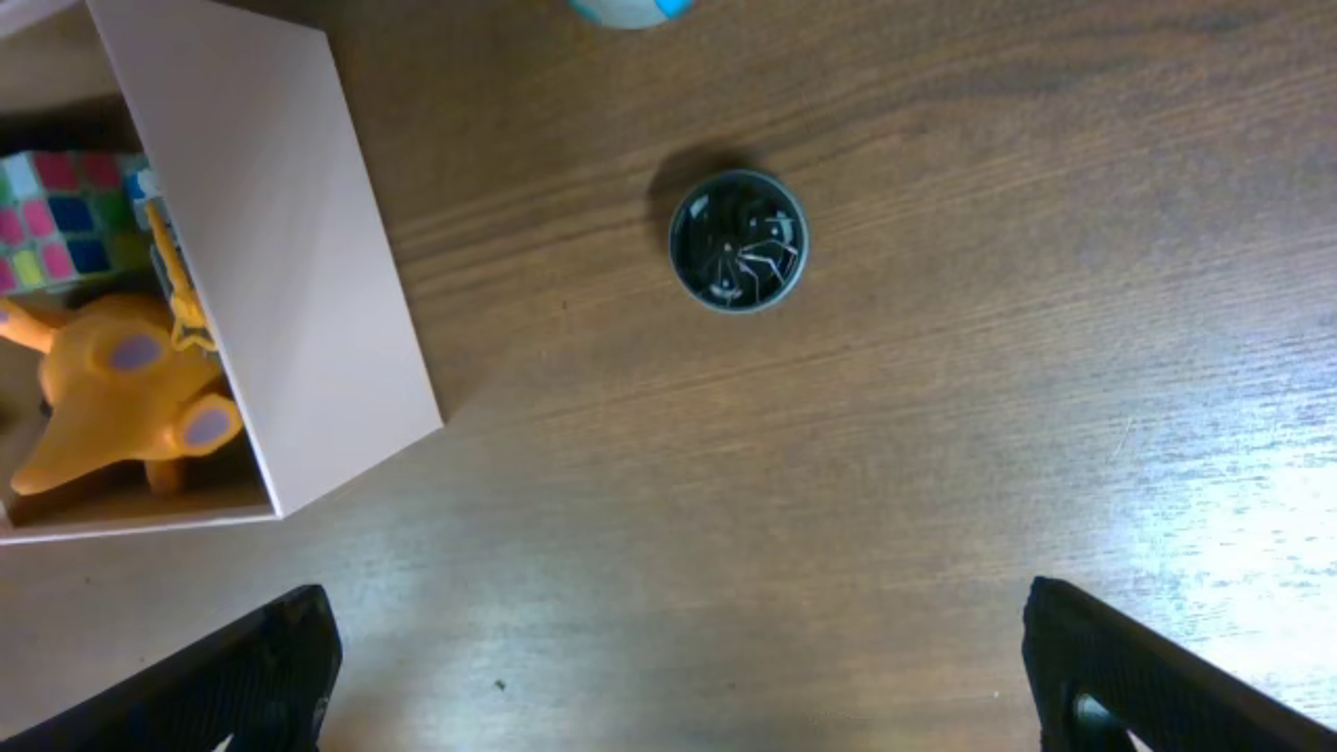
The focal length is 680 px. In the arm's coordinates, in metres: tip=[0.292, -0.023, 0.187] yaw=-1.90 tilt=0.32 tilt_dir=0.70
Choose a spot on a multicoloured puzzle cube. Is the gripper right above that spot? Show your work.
Multicoloured puzzle cube: pixel (72, 241)
Spot straight below the gripper: (796, 336)
Offset right in the picture ≈ -0.323 m
Offset up in the picture ≈ 0.034 m
Picture right, in the arm's axes = (cos(yaw), sin(yaw)) = (cos(-1.90), sin(-1.90)) = (-0.323, -0.946)
Picture up, in the arm's axes = (-sin(yaw), cos(yaw)) = (0.946, -0.323)
Move = offset right * picture right + offset up * picture up = -0.323 * (-0.323, -0.946) + 0.034 * (0.946, -0.323) = (0.136, 0.295) m
Target = tip + move = (0.292, -0.023) + (0.136, 0.295) = (0.428, 0.272) m
Distance to move = sqrt(0.136^2 + 0.295^2) = 0.325 m
Lined up (within 0.02 m)? 0.325 >= 0.02, so no
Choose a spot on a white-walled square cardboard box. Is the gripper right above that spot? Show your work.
White-walled square cardboard box: pixel (224, 80)
Spot straight below the gripper: (796, 336)
Offset right in the picture ≈ -0.208 m
Offset up in the picture ≈ 0.097 m
Picture right, in the arm's axes = (cos(yaw), sin(yaw)) = (cos(-1.90), sin(-1.90)) = (-0.323, -0.946)
Picture up, in the arm's axes = (-sin(yaw), cos(yaw)) = (0.946, -0.323)
Move = offset right * picture right + offset up * picture up = -0.208 * (-0.323, -0.946) + 0.097 * (0.946, -0.323) = (0.159, 0.165) m
Target = tip + move = (0.292, -0.023) + (0.159, 0.165) = (0.451, 0.142) m
Distance to move = sqrt(0.159^2 + 0.165^2) = 0.229 m
Lined up (within 0.02 m)? 0.229 >= 0.02, so no
